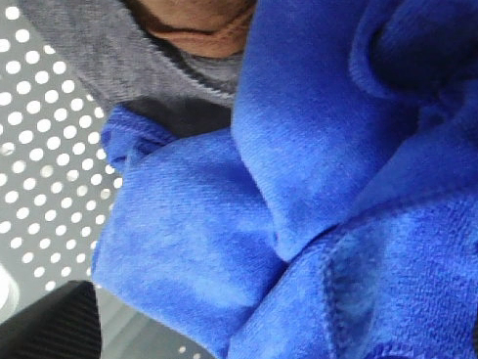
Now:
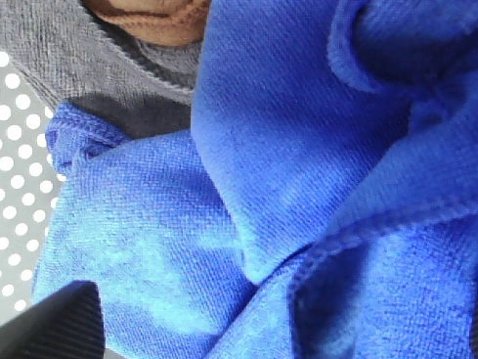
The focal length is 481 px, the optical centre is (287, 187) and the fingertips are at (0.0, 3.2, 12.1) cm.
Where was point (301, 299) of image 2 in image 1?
[328, 269]
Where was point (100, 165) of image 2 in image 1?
[154, 161]
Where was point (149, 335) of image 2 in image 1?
[192, 308]
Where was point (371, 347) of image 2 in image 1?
[387, 312]
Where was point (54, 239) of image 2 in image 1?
[114, 225]
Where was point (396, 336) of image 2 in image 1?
[408, 303]
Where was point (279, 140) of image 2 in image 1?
[307, 138]
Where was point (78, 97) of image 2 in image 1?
[129, 101]
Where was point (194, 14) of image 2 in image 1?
[234, 31]
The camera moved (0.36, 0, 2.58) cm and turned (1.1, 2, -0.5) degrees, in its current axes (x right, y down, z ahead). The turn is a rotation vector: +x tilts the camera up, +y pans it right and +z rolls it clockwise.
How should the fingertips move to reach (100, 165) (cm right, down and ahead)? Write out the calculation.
Same point in image 1: (154, 161)
Lens distortion: small
Corrected for the turn = (154, 161) rotated by (-1.1, -2, 0.5) degrees = (136, 169)
Parallax in x = 136 - 100 = 36 px
Pixels from centre = 136 - 287 = -151 px
Depth = (focal length * move right - pixels from centre * move ahead) / parallax = (481 * 0.36 - (-151) * 2.58) / 36 = (173.16 - (-389.58)) / 36 = 562.74 / 36 = 15.6 cm
Right of the camera = (x - centre x) * depth / focal length = (100 - 287) * 15.6 / 481 = -6.1 cm
Down from the camera = (y - centre y) * depth / focal length = (165 - 187) * 15.6 / 481 = -0.7 cm
Offset = (right, down, depth) - fingertips = (-6.1, -0.7, 15.6) - (0.0, 3.2, 12.1) = (-6.1, -3.9, 3.5) cm
Would closing now pinch that exact spot? no
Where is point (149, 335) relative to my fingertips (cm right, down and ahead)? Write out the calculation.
Same point in image 1: (192, 308)
Lens distortion: small
Corrected for the turn = (192, 308) rotated by (-1.1, -2, 0.5) degrees = (173, 318)
Parallax in x = 173 - 149 = 24 px
Pixels from centre = 173 - 287 = -114 px
Depth = (focal length * move right - pixels from centre * move ahead) / parallax = (481 * 0.36 - (-114) * 2.58) / 24 = (173.16 - (-294.12)) / 24 = 467.28 / 24 = 19.5 cm
Right of the camera = (x - centre x) * depth / focal length = (149 - 287) * 19.5 / 481 = -5.6 cm
Down from the camera = (y - centre y) * depth / focal length = (335 - 187) * 19.5 / 481 = 6.0 cm
Offset = (right, down, depth) - fingertips = (-5.6, 6.0, 19.5) - (0.0, 3.2, 12.1) = (-5.6, 2.8, 7.4) cm
Would closing now pinch that exact spot? no
